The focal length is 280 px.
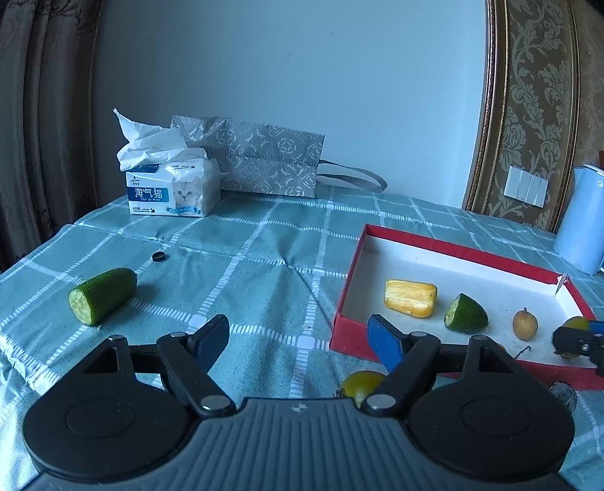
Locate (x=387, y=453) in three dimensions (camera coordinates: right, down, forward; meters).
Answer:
(0.017, 0.038, 0.042)

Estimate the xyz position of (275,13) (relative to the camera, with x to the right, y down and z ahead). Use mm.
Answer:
(-67, -664, 577)

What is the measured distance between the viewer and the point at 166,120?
745 mm

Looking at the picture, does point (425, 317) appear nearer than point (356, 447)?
No

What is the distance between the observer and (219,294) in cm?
24.6

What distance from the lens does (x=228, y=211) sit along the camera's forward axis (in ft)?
1.401

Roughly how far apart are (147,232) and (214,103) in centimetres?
55.8

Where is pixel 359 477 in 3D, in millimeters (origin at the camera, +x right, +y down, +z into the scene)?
(11, 39, 37)

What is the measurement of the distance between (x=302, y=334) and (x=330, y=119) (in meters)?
0.649

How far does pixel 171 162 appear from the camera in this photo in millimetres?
370

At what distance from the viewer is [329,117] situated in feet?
2.293

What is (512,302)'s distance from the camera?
264mm

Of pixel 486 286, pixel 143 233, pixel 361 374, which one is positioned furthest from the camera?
pixel 143 233

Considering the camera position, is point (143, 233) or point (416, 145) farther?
point (416, 145)

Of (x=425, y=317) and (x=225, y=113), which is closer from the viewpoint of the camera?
(x=425, y=317)

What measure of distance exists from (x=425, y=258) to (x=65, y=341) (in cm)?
38.7

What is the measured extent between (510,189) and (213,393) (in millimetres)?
870

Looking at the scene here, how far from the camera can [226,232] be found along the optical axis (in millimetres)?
358

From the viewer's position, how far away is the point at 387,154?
2.356ft

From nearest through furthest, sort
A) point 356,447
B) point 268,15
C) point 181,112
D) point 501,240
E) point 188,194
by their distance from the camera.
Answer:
point 356,447 → point 188,194 → point 501,240 → point 268,15 → point 181,112

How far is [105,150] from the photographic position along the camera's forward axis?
2.586 ft

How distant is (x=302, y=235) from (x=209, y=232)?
0.121 m

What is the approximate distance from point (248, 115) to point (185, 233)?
52.5 centimetres
